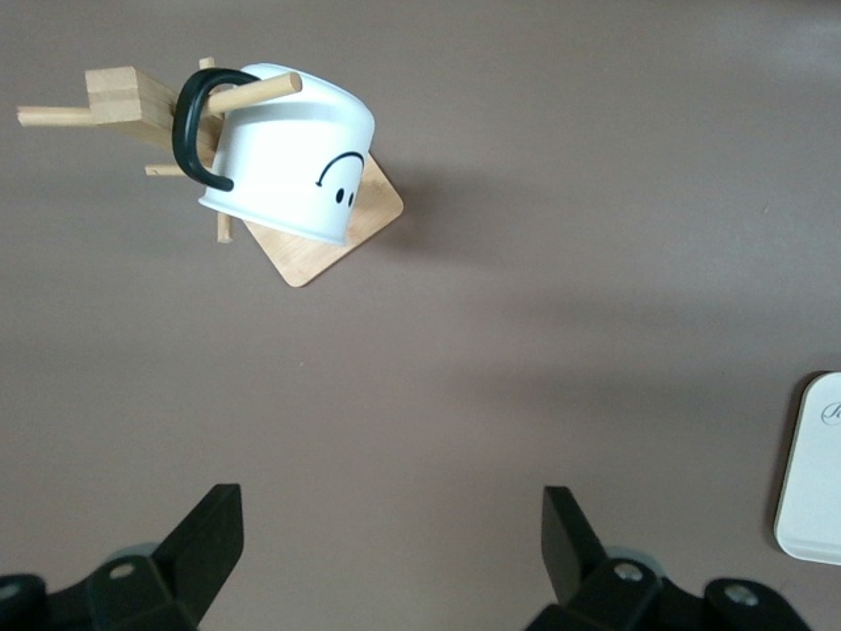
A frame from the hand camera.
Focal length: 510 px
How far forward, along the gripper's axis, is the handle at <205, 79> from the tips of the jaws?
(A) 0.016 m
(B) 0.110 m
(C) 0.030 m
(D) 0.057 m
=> B
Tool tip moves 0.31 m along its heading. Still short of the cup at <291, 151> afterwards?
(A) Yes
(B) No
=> B
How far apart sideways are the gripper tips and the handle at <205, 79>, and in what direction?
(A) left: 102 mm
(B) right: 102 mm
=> A
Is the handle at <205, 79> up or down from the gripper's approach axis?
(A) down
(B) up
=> B
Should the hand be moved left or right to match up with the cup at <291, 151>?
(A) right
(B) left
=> B
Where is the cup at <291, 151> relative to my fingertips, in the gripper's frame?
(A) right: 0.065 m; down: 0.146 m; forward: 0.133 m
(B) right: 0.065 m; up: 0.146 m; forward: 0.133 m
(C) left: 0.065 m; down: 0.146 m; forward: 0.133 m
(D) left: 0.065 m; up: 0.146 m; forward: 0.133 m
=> D
